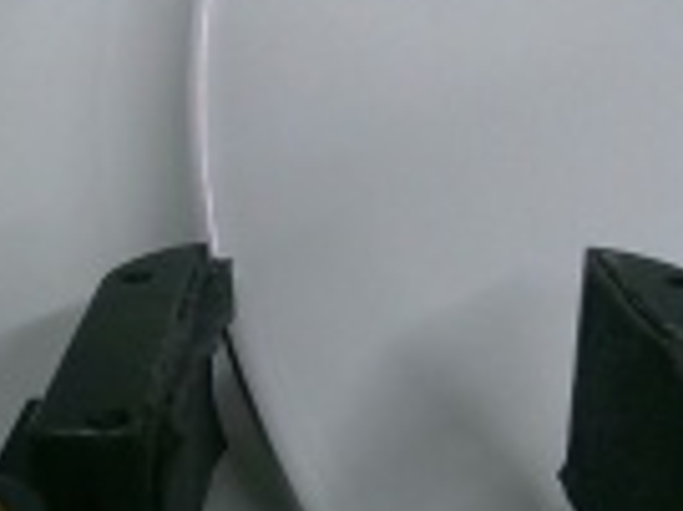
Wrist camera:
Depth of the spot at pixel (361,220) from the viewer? 116 millimetres
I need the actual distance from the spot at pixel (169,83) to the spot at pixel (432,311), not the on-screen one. 39 millimetres
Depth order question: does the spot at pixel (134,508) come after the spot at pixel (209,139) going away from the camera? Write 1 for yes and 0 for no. 0
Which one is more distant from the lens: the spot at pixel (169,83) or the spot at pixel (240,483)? The spot at pixel (169,83)
